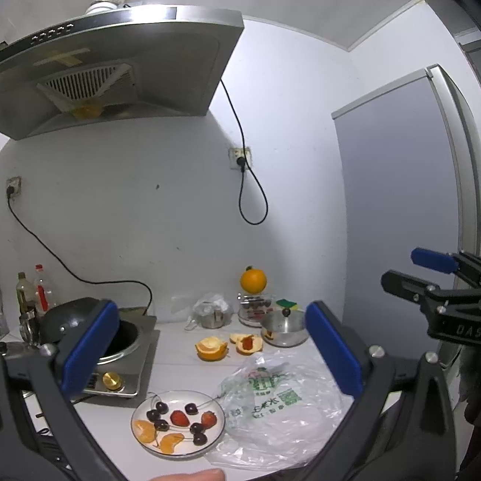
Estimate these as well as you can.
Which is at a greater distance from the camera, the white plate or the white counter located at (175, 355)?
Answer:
white counter
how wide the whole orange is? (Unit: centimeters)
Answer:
10
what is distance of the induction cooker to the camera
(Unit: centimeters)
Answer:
42
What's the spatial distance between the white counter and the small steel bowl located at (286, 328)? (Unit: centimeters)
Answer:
35
